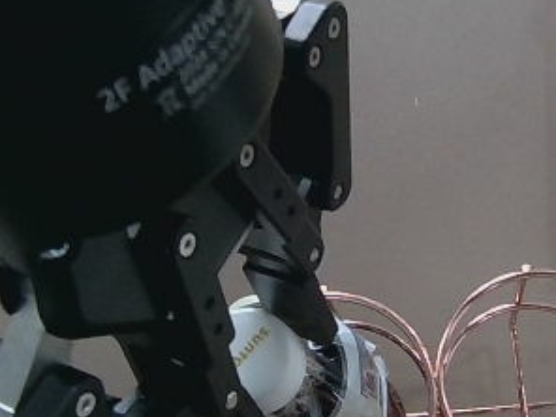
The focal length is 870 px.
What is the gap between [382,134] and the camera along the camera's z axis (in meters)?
0.523

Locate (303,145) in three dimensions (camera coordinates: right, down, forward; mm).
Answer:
(7, -17, 236)

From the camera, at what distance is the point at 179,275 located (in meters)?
0.181

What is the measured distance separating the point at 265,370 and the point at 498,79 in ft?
1.062

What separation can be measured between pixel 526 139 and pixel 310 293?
30.0 cm

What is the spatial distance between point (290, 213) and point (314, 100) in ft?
0.100

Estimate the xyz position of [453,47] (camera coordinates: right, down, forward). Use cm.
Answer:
(10.9, -9.9, 54.2)

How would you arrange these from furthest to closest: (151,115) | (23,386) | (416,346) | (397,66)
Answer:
(397,66), (416,346), (23,386), (151,115)

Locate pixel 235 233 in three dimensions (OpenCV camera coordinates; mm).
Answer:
(-10, 6, 203)

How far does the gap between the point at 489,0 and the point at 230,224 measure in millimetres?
405

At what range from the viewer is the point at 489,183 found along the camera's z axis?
50.8 cm

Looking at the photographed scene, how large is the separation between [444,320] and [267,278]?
0.249 meters

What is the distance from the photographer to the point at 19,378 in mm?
187

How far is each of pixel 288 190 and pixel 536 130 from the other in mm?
345

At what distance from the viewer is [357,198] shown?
1.668ft

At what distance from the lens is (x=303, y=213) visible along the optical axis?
22.2cm

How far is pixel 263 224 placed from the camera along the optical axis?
21.4cm

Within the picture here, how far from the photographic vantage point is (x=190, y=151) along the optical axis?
5.88 inches

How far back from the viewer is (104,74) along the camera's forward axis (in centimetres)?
13.5

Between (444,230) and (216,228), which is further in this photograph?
(444,230)

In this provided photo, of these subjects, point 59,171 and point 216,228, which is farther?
point 216,228

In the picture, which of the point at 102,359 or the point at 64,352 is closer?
the point at 64,352

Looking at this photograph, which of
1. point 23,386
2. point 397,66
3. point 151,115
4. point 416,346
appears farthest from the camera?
point 397,66
